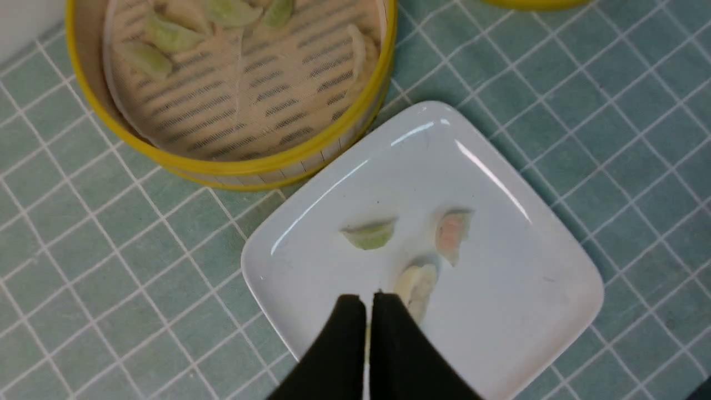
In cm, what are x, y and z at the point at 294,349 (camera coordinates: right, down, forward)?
(-5.1, 11.4, 40.2)

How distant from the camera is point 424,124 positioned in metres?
0.43

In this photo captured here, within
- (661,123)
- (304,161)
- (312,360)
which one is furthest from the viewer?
(661,123)

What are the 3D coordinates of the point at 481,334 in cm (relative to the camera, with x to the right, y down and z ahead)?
(10.3, 10.7, 41.9)

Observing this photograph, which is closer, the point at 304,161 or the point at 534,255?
the point at 304,161

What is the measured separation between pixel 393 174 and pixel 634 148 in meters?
0.21

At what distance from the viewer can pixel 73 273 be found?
0.42 meters

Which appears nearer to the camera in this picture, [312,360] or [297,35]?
[312,360]

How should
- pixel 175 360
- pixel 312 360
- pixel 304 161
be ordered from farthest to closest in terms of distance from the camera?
1. pixel 175 360
2. pixel 304 161
3. pixel 312 360

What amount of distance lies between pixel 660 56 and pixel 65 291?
1.839 ft

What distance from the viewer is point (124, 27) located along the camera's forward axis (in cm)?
42.3

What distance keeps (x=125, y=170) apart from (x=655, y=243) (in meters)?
0.46

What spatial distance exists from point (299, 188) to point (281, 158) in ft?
0.22

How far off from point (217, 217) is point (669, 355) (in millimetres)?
399

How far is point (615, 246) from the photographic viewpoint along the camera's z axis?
0.43m

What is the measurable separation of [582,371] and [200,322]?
12.59 inches

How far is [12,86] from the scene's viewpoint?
17.61 inches

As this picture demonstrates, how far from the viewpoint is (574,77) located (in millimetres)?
455

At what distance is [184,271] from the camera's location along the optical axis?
425mm

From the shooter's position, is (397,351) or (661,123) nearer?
(397,351)

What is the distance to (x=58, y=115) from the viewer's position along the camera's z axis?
1.456ft

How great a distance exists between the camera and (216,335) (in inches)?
16.44

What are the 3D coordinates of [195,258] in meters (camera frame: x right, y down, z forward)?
(-0.138, 0.044, 0.427)
